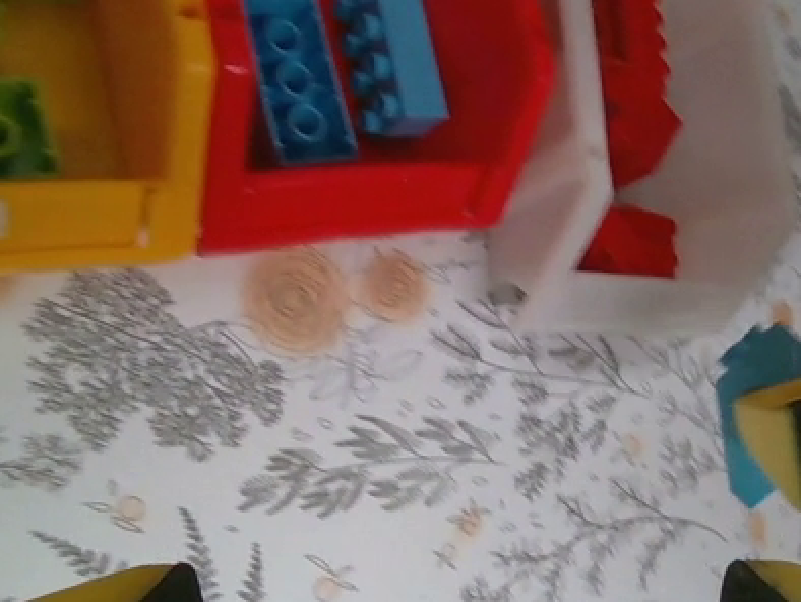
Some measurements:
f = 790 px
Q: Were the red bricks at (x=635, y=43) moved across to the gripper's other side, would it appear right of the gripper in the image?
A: no
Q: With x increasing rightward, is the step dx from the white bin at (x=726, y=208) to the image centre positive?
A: no
